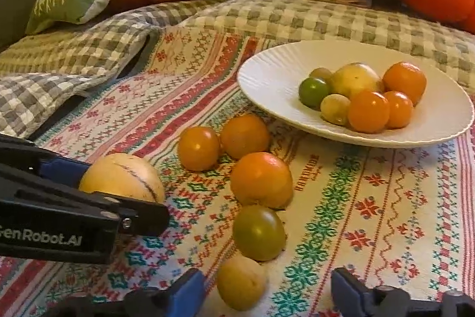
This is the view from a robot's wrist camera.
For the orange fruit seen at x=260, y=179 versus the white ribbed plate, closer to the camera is the orange fruit.
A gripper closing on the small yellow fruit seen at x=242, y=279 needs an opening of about 2.5 centimeters.
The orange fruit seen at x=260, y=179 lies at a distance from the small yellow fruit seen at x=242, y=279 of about 6.6 centimeters.
